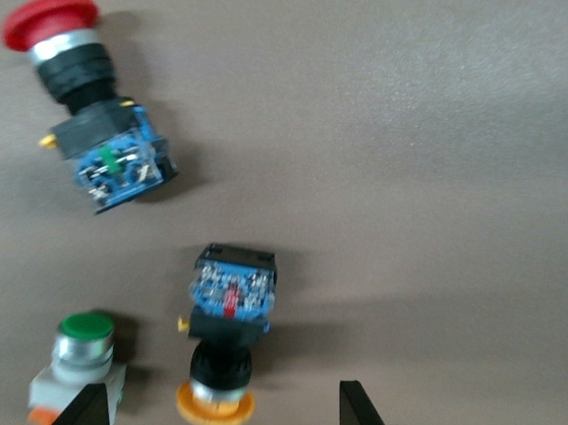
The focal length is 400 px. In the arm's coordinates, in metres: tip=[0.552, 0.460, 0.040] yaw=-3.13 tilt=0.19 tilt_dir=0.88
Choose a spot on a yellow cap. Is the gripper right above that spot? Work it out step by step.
Yellow cap: at (212, 416)
Where the gripper would land: (229, 370)
Error right in the picture: about -0.008 m
Error up in the picture: about -0.024 m
Picture right, in the arm's axes = (cos(yaw), sin(yaw)) = (cos(-3.13), sin(-3.13)) = (-1.000, -0.012)
Picture up, in the arm's axes = (-sin(yaw), cos(yaw)) = (0.012, -1.000)
Move = error right * picture right + error up * picture up = -0.008 * (-1.000, -0.012) + (-0.024) * (0.012, -1.000) = (0.008, 0.024) m
New position = tip + move = (0.552, 0.460) + (0.008, 0.024) = (0.560, 0.484) m
Length of the move = sqrt(0.008^2 + 0.024^2) = 0.025 m
Lined up (within 0.02 m)? 0.025 >= 0.02, so no
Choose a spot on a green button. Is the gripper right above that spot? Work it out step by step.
Green button: at (90, 325)
Where the gripper would land: (229, 370)
Error right in the picture: about -0.071 m
Error up in the picture: about 0.013 m
Picture right, in the arm's axes = (cos(yaw), sin(yaw)) = (cos(-3.13), sin(-3.13)) = (-1.000, -0.012)
Picture up, in the arm's axes = (-sin(yaw), cos(yaw)) = (0.012, -1.000)
Move = error right * picture right + error up * picture up = -0.071 * (-1.000, -0.012) + 0.013 * (0.012, -1.000) = (0.071, -0.012) m
New position = tip + move = (0.552, 0.460) + (0.071, -0.012) = (0.623, 0.448) m
Length of the move = sqrt(0.071^2 + (-0.012)^2) = 0.072 m
Lined up (within 0.02 m)? 0.072 >= 0.02, so no
